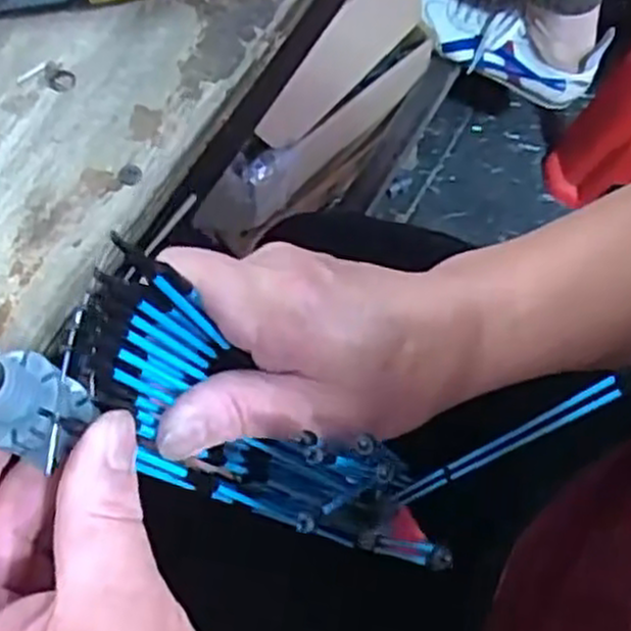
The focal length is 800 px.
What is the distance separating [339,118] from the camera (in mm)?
953

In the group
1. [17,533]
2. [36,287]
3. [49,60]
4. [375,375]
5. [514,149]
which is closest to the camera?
[17,533]

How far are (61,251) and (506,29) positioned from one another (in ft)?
2.695

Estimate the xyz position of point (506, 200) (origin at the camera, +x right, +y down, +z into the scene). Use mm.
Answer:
(281, -170, 1195)

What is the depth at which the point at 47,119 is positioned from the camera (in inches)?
11.65

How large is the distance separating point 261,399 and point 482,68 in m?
0.881

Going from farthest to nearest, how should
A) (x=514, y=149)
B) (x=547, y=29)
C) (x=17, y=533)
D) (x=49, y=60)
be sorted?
(x=514, y=149), (x=547, y=29), (x=49, y=60), (x=17, y=533)

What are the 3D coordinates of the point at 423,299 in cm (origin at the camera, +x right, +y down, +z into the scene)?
(3.3, -0.5, 24.9)

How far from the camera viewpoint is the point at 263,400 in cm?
24.0

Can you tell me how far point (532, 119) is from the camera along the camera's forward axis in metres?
1.222

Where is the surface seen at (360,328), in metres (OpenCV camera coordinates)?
(0.013, 0.004, 0.235)

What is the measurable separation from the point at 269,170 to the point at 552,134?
1.713 feet

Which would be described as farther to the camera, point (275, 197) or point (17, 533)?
point (275, 197)

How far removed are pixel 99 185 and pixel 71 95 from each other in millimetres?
42

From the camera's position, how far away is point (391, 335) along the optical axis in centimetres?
23.8

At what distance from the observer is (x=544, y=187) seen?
1.202 meters

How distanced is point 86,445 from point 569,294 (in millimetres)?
157

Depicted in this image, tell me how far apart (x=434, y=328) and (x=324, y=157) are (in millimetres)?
757

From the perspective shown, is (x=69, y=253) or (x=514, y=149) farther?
(x=514, y=149)

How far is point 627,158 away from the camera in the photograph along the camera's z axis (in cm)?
105.4

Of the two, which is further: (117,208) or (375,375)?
(117,208)

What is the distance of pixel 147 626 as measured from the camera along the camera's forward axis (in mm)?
171

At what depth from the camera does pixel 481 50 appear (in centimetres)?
101.1
